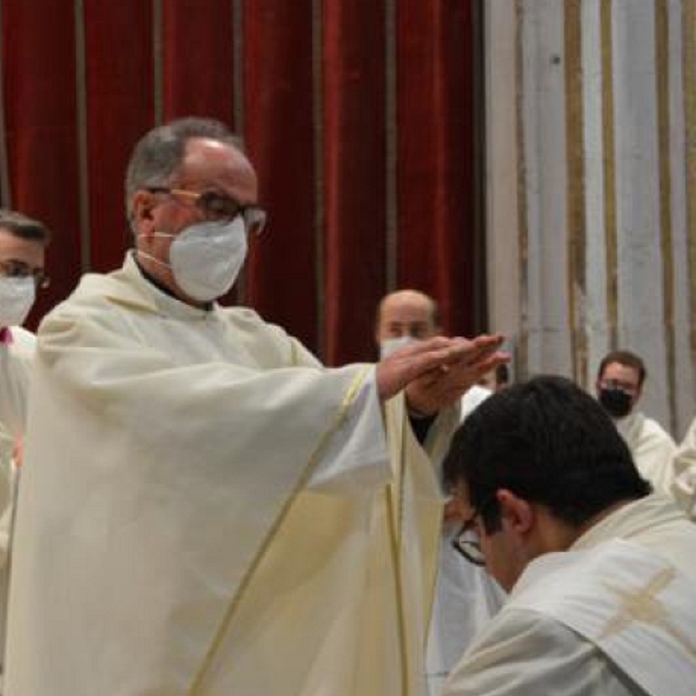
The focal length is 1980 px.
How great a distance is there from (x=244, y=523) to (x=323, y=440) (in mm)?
216

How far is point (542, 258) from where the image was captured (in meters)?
8.16

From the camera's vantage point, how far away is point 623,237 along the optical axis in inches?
316

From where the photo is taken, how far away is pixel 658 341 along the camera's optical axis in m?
8.04

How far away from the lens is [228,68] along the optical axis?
26.7ft

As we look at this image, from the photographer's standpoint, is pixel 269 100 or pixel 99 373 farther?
pixel 269 100

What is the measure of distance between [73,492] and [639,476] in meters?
1.57

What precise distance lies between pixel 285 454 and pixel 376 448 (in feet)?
0.56

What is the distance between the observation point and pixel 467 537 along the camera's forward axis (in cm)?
414

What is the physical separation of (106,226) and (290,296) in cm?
82

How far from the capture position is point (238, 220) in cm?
392

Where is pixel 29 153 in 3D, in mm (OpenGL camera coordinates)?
(-1262, 769, -7839)

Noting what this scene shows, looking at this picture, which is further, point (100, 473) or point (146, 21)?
point (146, 21)

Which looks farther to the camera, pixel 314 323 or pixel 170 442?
pixel 314 323

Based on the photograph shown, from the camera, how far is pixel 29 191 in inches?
308

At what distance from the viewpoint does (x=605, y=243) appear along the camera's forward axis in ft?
26.4

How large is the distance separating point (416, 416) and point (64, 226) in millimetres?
4308

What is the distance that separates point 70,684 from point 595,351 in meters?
4.63

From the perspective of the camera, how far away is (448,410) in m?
3.88

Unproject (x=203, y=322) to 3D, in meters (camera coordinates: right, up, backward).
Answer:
(-0.29, 0.05, -4.00)

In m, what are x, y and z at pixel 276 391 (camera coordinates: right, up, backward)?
(-0.13, -0.08, -3.59)
